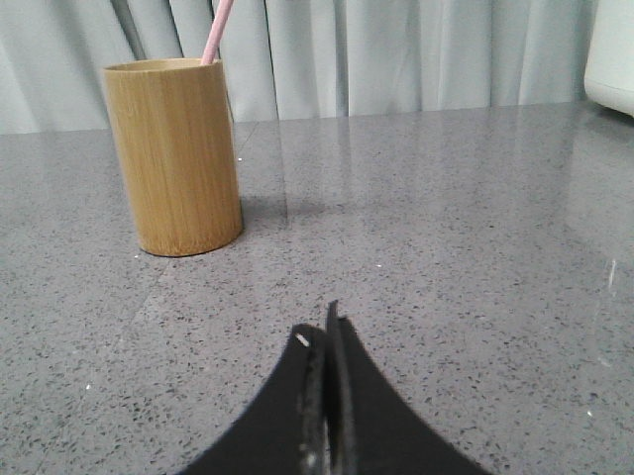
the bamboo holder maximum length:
0.150 m
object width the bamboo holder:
0.076 m
